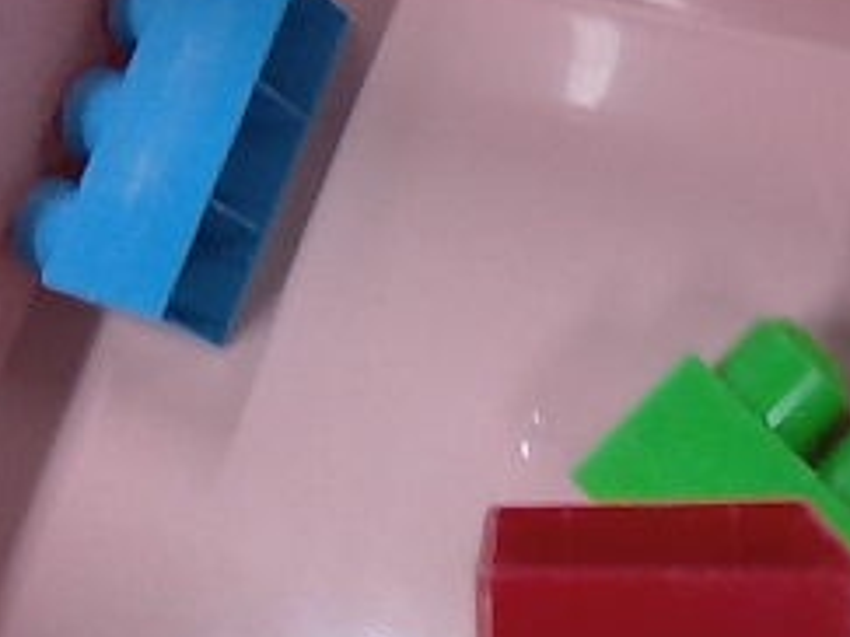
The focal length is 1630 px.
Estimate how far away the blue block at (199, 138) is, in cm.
42.3
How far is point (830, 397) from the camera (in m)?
0.35
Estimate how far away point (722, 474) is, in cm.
34.0
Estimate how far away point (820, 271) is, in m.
0.38
